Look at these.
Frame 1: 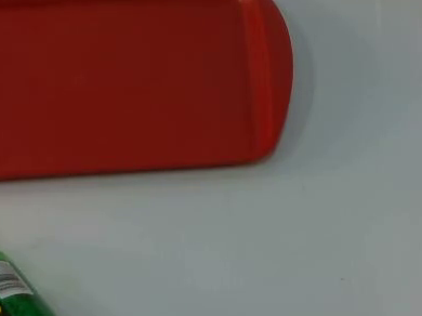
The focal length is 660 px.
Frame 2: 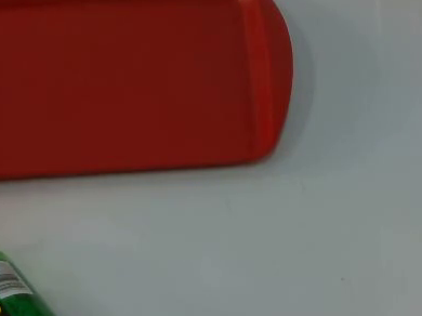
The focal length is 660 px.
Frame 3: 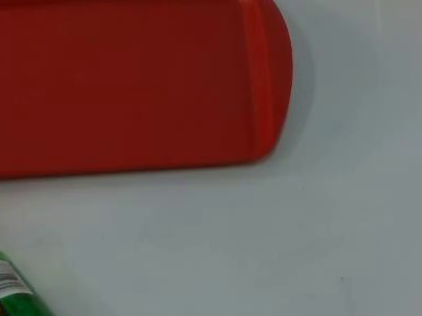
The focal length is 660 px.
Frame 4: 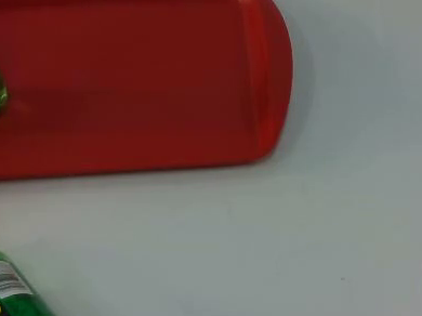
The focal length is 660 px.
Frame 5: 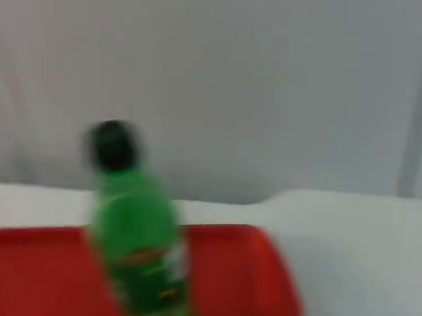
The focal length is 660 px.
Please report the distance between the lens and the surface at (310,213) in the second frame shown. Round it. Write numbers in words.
forty-nine centimetres
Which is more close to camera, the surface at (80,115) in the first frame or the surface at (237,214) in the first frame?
the surface at (237,214) in the first frame
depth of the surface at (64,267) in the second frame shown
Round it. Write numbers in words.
forty-seven centimetres
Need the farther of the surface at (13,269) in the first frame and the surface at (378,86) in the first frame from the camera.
the surface at (378,86) in the first frame
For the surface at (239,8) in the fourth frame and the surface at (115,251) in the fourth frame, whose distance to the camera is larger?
the surface at (239,8) in the fourth frame
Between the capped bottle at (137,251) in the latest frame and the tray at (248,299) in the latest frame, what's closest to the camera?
the capped bottle
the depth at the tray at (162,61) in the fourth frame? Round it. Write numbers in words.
sixty-two centimetres
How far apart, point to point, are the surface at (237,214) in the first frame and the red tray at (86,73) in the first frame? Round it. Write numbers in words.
twenty-two centimetres
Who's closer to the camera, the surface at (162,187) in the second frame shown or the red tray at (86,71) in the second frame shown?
the surface at (162,187) in the second frame shown
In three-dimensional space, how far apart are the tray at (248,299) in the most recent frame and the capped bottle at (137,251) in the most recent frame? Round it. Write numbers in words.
nineteen centimetres
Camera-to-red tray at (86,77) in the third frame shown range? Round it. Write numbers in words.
sixty-one centimetres
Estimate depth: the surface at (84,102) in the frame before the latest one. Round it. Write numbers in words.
fifty-nine centimetres
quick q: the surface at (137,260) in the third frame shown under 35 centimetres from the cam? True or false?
false
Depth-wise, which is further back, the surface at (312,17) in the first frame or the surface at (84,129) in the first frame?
the surface at (312,17) in the first frame
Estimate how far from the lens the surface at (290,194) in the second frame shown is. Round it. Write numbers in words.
fifty centimetres
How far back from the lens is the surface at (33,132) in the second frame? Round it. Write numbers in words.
fifty-seven centimetres
